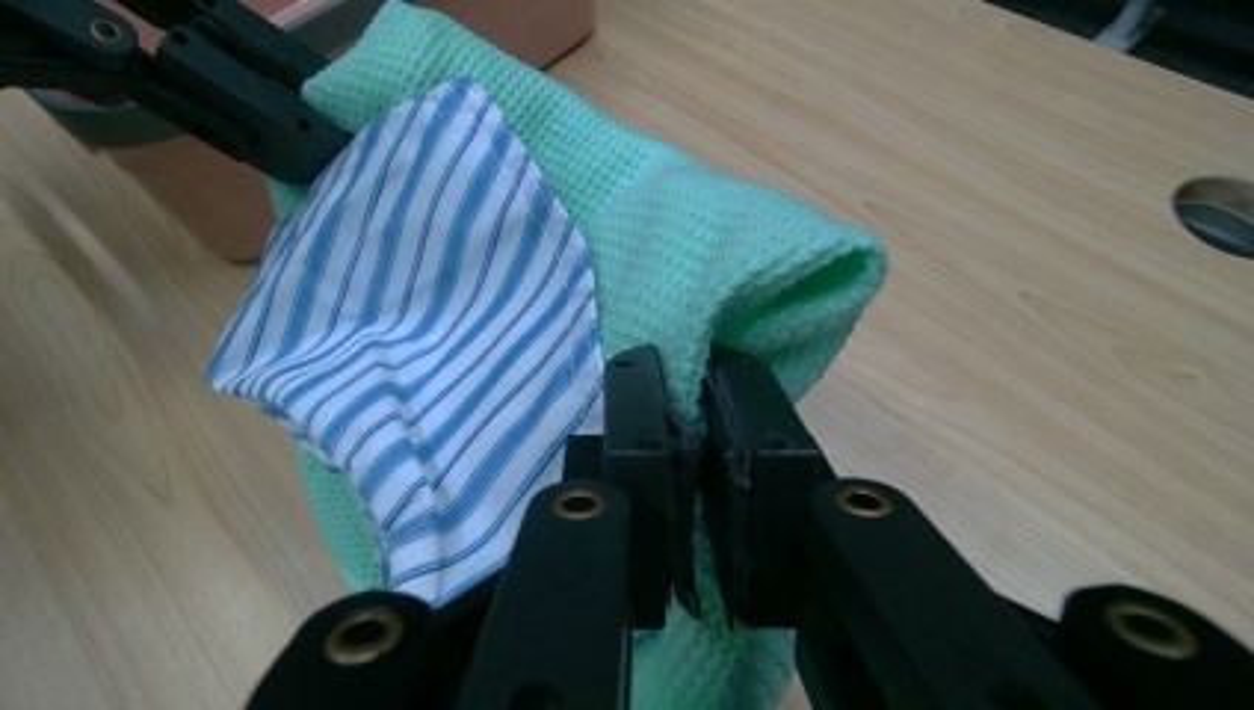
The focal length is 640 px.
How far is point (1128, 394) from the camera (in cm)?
23.7
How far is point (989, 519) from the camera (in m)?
0.216
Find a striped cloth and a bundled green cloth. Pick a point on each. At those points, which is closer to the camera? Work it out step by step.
Striped cloth: at (412, 347), depth ≈ 14.3 cm
Bundled green cloth: at (729, 270), depth ≈ 9.8 cm
Comparison: 9.8 < 14.3
Answer: bundled green cloth
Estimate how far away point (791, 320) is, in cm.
10.6
